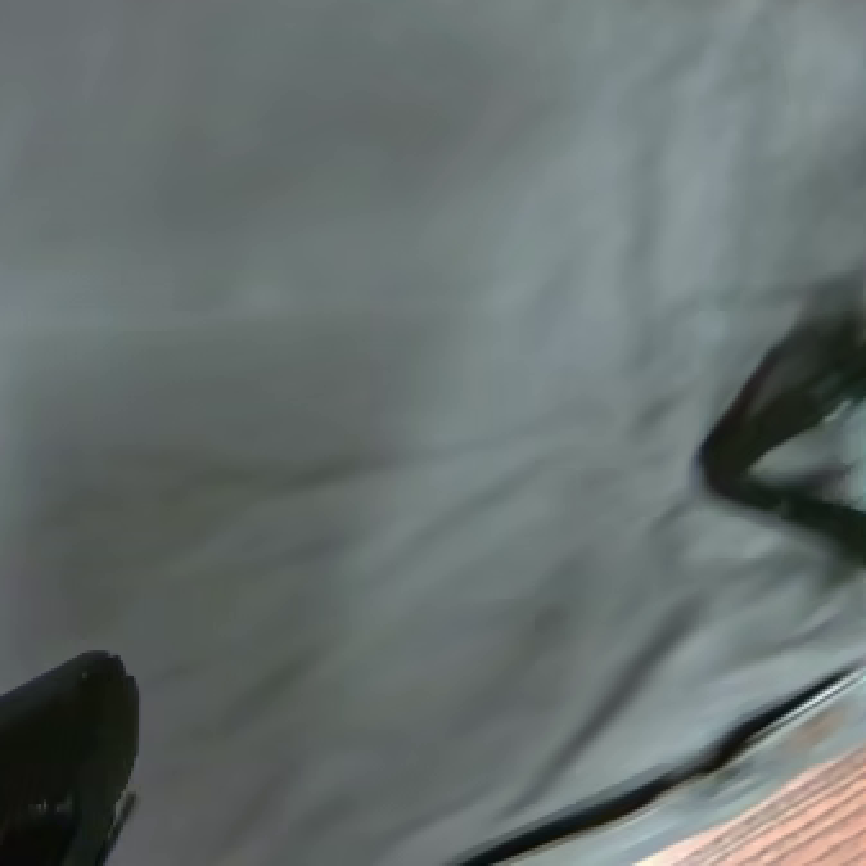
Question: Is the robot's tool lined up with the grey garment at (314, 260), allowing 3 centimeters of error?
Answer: No

